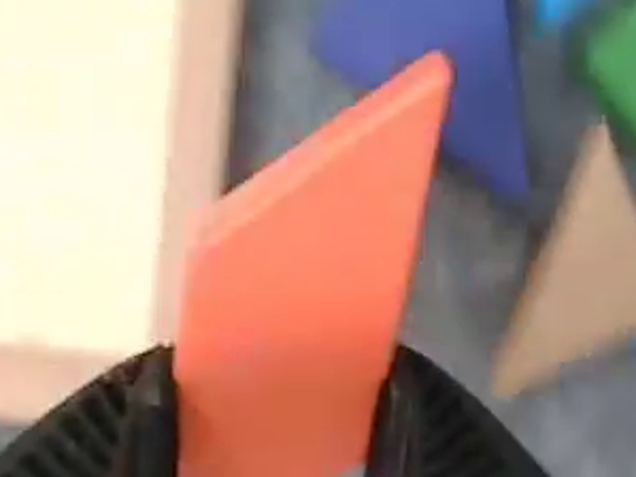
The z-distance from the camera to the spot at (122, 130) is 6.4in.
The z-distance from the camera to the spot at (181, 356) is 4.6in.
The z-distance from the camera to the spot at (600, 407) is 7.2in.
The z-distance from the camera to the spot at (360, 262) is 4.5in.
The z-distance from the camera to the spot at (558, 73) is 6.8in.
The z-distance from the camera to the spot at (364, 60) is 6.3in.
